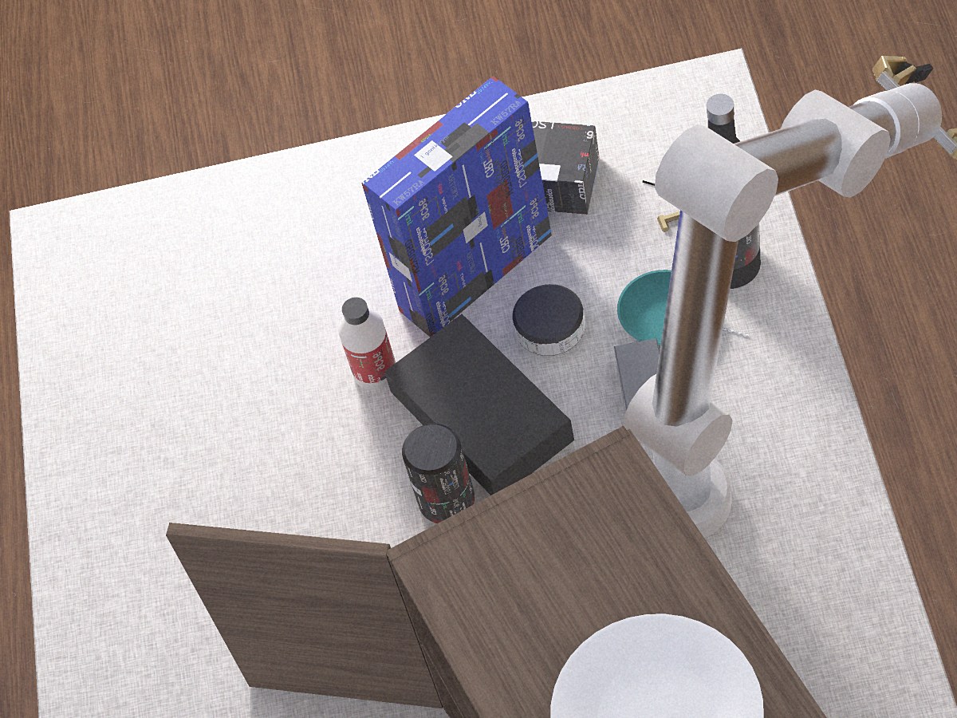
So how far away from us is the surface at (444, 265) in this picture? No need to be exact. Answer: 8 feet
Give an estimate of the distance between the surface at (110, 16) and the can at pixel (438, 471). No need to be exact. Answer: 7 feet
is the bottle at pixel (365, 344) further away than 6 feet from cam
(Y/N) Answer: Y
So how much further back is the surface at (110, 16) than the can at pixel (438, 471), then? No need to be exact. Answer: 6 feet
